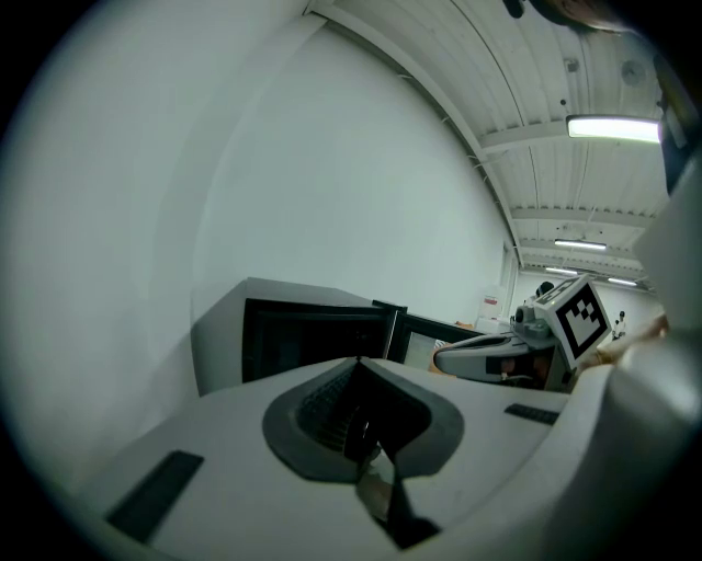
Depth estimate for the fridge at (313, 334), please. 64.0 centimetres.
Tell me the distance between the fridge at (313, 334) and the spot at (485, 379). 60.9 centimetres.
How far is the spot at (333, 285) from me, looking through this camera? 73.2 centimetres.
Length of the straight line joining the spot at (364, 148) and the spot at (479, 374)? 97.7 centimetres.
